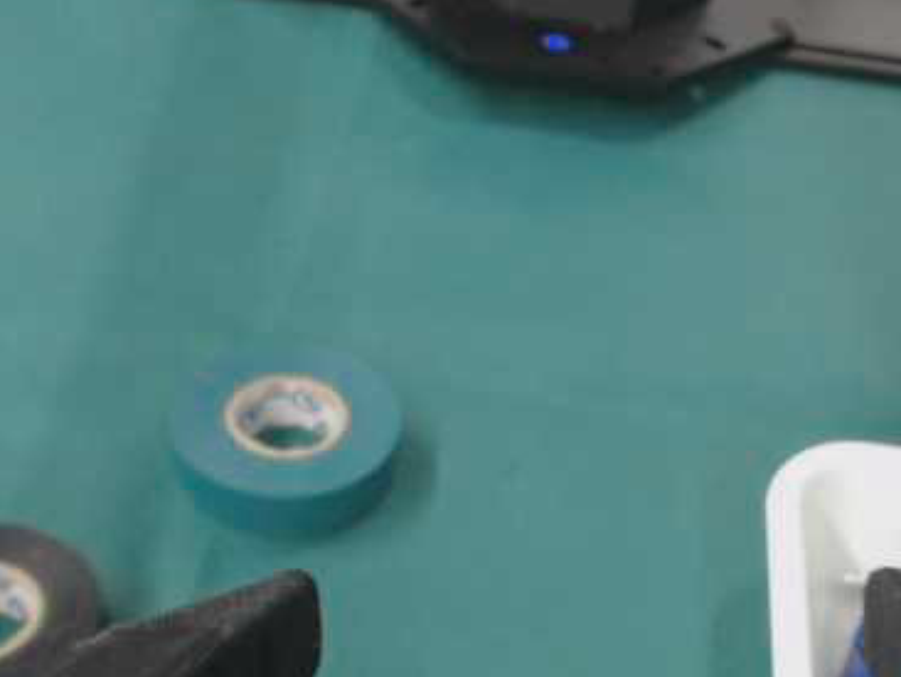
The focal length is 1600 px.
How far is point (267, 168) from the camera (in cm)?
60.5
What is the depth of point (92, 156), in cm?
59.6
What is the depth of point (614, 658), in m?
0.463
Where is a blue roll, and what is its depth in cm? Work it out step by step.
Location: (286, 432)
Edge pixels: (173, 441), (397, 441)
Apparent size = 397 - 173 = 224 px
Physical size ≈ 6.6 cm
Distance from the camera = focal length × physical size / apparent size = 1600 × 6.6 / 224 = 47.1 cm
